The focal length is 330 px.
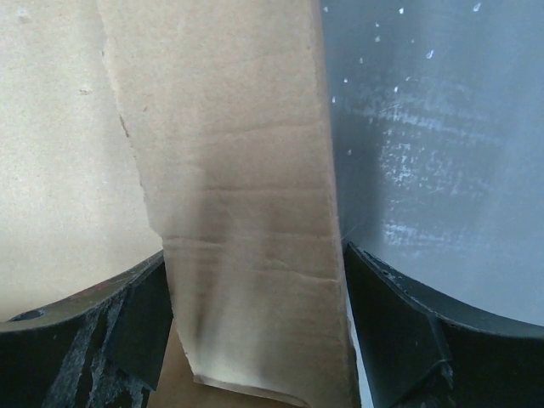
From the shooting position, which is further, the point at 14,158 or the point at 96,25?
the point at 14,158

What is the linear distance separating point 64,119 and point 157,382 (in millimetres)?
118

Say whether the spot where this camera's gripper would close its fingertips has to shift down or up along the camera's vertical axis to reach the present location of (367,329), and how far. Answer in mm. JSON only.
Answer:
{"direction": "down", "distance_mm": 23}

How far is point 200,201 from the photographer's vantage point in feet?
0.36

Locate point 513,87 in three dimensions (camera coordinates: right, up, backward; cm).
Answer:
(9.2, 4.5, -12.5)

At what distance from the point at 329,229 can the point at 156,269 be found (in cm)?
6.1

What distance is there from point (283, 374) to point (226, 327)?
26 millimetres

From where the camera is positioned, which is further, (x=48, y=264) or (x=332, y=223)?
(x=48, y=264)

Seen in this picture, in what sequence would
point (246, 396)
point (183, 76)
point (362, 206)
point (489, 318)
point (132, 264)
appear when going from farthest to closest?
point (132, 264) → point (362, 206) → point (246, 396) → point (183, 76) → point (489, 318)

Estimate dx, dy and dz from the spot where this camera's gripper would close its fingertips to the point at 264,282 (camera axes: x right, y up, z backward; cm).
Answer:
(0.1, -0.5, 3.7)

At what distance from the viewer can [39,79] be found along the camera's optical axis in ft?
0.47

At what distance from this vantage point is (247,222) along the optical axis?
0.352 ft

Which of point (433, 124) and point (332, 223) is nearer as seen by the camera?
point (332, 223)

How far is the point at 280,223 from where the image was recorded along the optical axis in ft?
0.34

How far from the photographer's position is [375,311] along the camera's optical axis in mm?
109

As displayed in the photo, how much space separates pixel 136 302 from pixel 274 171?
0.06 meters

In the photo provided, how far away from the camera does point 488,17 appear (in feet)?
0.39

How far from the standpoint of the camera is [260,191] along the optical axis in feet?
0.34

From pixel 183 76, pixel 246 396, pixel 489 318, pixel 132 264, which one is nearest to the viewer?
pixel 489 318

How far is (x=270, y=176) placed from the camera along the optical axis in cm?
10.1

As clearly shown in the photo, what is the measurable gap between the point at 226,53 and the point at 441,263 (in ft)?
0.41

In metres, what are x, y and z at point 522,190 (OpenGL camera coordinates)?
(0.103, 0.007, -0.136)

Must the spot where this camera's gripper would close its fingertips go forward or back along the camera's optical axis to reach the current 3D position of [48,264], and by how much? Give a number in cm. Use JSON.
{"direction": "forward", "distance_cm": 2.3}

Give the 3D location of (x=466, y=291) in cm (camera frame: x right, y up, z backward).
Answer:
(9.0, -3.9, -15.2)

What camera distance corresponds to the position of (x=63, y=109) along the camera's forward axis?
0.478 ft

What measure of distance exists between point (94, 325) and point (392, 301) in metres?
0.08

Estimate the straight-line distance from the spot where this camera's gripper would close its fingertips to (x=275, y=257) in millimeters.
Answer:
41
